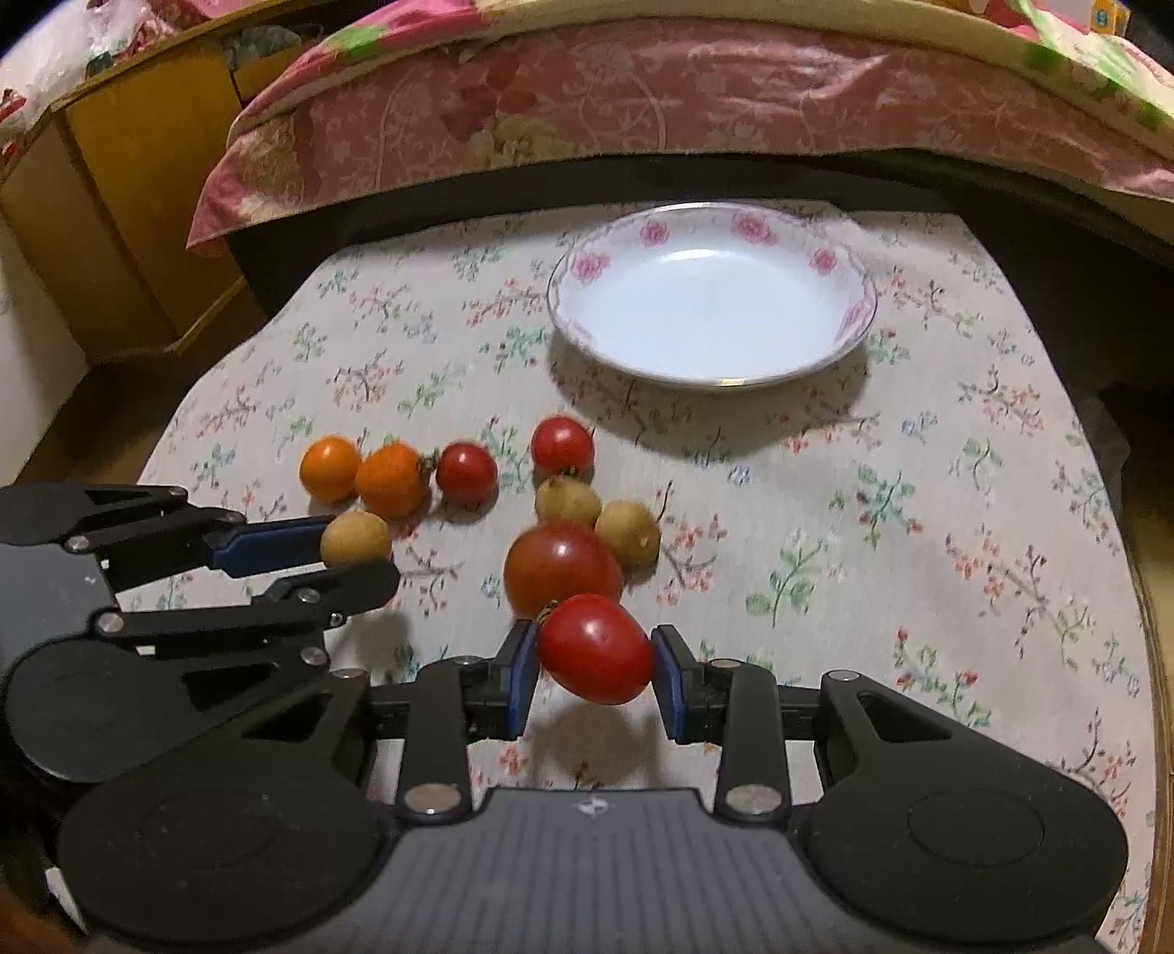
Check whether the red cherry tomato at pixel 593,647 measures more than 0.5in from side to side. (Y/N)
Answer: Y
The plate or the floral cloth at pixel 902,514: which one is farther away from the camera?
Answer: The plate
